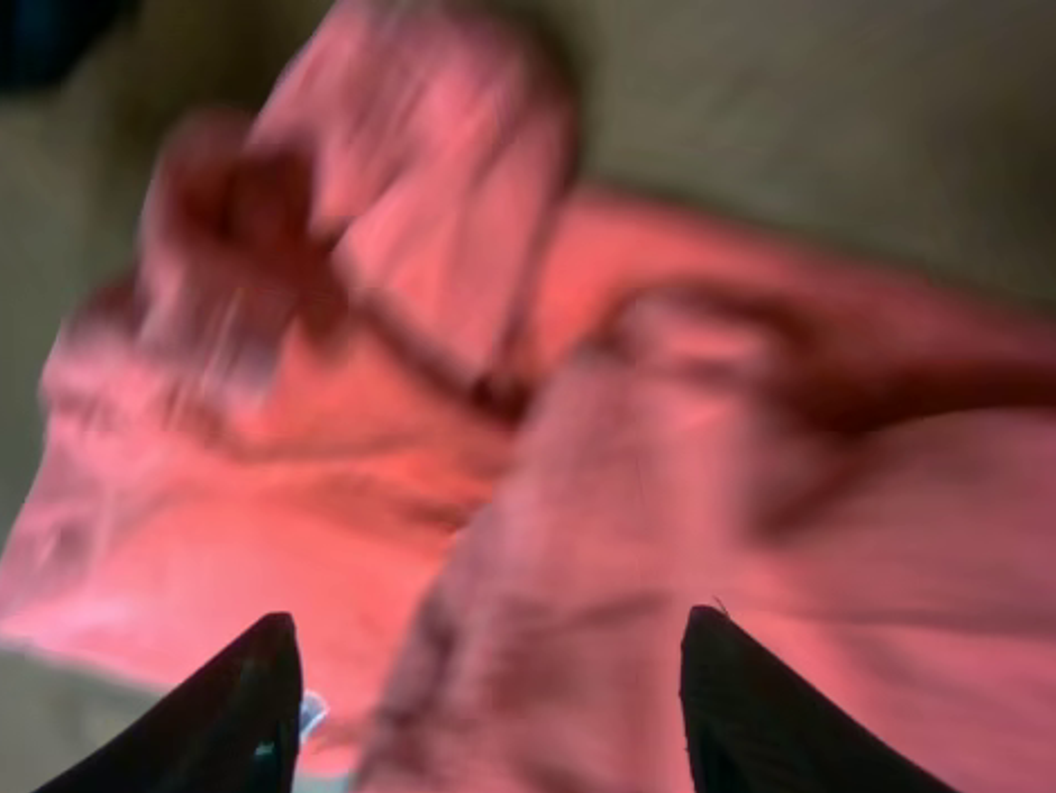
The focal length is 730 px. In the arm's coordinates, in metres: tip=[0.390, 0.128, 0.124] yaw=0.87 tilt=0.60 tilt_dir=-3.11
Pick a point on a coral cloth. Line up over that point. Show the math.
Coral cloth: at (830, 450)
Spot straight below the gripper: (640, 548)
Error right in the picture ≈ 0.042 m
Error up in the picture ≈ 0.023 m
Picture right, in the arm's axes = (cos(yaw), sin(yaw)) = (cos(0.87), sin(0.87)) = (0.645, 0.764)
Picture up, in the arm's axes = (-sin(yaw), cos(yaw)) = (-0.764, 0.645)
Move = error right × picture right + error up × picture up = 0.042 × (0.645, 0.764) + 0.023 × (-0.764, 0.645) = (0.010, 0.047) m
Target = tip + move = (0.390, 0.128) + (0.010, 0.047) = (0.400, 0.175) m
Distance to move = √(0.010² + 0.047²) = 0.048 m
Already lined up (within 0.02 m)? 0.048 ≥ 0.02, so no
